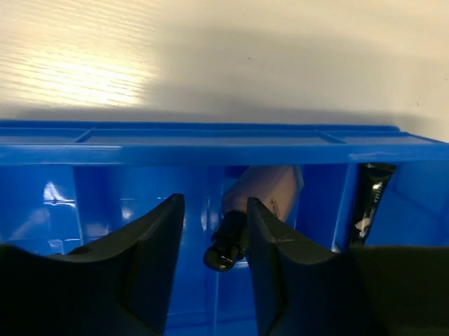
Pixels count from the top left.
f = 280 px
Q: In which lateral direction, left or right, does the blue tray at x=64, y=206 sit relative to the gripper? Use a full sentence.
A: Compared with the jaws, the blue tray at x=64, y=206 is off to the left.
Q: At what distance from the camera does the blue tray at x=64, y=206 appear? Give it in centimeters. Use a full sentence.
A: The estimated depth of the blue tray at x=64, y=206 from the camera is 21.3 cm.
